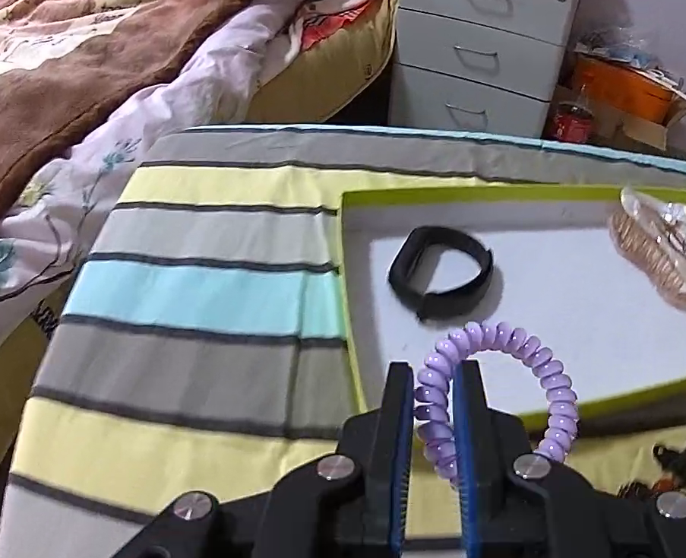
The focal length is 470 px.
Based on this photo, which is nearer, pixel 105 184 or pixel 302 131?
pixel 302 131

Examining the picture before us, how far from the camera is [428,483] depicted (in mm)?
193

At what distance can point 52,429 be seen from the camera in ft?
0.671

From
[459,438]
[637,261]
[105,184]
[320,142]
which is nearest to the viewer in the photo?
[459,438]

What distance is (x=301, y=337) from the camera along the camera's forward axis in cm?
24.6

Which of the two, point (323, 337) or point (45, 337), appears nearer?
point (323, 337)

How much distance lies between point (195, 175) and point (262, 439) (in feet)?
0.708

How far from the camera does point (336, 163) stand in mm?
349

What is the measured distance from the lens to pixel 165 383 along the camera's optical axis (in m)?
0.226

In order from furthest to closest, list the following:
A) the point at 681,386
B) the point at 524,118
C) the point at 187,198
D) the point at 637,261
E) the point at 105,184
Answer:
1. the point at 524,118
2. the point at 105,184
3. the point at 187,198
4. the point at 637,261
5. the point at 681,386

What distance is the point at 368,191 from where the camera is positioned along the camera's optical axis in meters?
0.277

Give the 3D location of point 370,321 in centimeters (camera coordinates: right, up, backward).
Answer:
(1.4, -2.3, -25.0)

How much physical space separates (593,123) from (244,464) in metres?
1.168

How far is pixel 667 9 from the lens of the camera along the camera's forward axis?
933 millimetres

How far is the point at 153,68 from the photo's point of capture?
610 millimetres

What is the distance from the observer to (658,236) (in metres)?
0.249

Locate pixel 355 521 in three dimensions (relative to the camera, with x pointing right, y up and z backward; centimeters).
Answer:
(0.1, -4.2, -7.3)

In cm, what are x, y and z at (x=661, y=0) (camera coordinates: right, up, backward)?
(87.2, 80.4, -92.4)

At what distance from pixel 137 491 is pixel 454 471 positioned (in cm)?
15.5

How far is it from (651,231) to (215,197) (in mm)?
299

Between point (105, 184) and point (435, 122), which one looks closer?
point (105, 184)

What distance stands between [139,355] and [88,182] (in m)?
0.310

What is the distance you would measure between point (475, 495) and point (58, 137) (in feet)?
1.878
